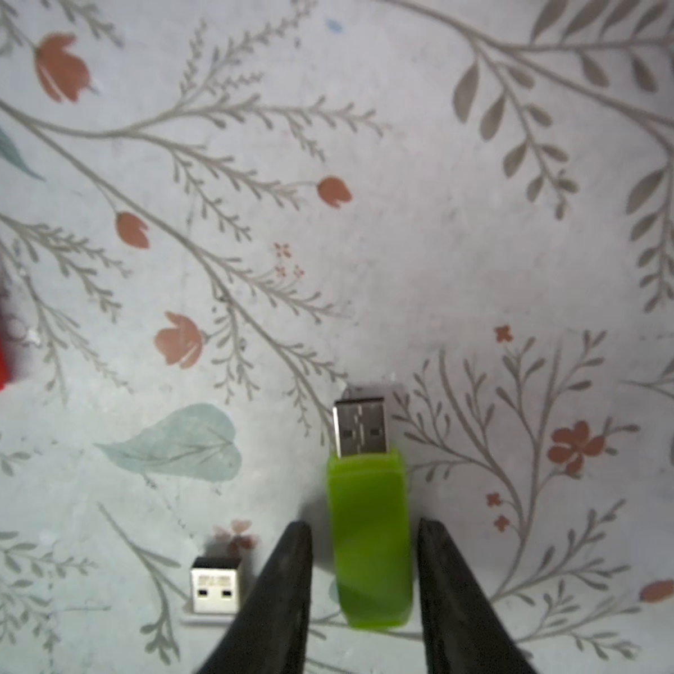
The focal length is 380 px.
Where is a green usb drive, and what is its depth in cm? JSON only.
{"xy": [370, 543], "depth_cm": 8.8}
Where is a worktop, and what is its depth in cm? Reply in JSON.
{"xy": [502, 234], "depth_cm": 8.2}
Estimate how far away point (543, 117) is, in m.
0.08
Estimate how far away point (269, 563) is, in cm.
7.8
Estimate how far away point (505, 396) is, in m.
0.09
